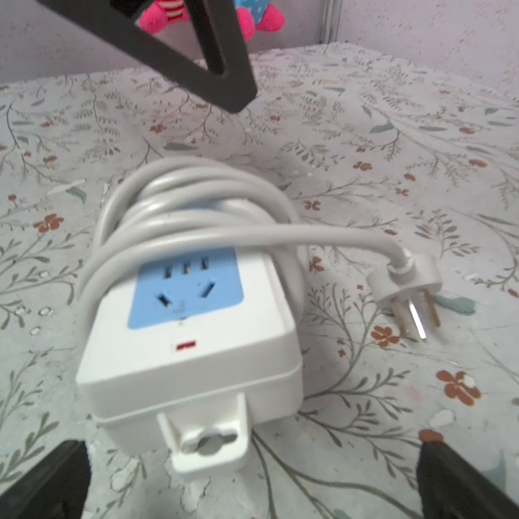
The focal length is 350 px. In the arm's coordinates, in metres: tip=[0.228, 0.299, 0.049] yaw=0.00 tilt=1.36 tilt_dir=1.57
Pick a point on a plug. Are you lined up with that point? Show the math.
Plug: pixel (403, 288)
Where the gripper would land if it went straight down: (256, 516)
Offset right in the image ≈ 0.068 m
Offset up in the image ≈ 0.076 m
Image right, in the arm's axes = (cos(yaw), sin(yaw)) = (cos(0.00), sin(0.00)) = (1.000, 0.000)
Image up, in the arm's axes = (-sin(yaw), cos(yaw)) = (0.000, 1.000)
Move = offset right × image right + offset up × image up = 0.068 × (1.000, 0.000) + 0.076 × (0.000, 1.000) = (0.068, 0.076) m
Goal = tip + move = (0.228, 0.299) + (0.068, 0.076) = (0.296, 0.375) m
Length of the move = √(0.068² + 0.076²) = 0.102 m
Lined up (within 0.02 m)? 0.102 ≥ 0.02, so no
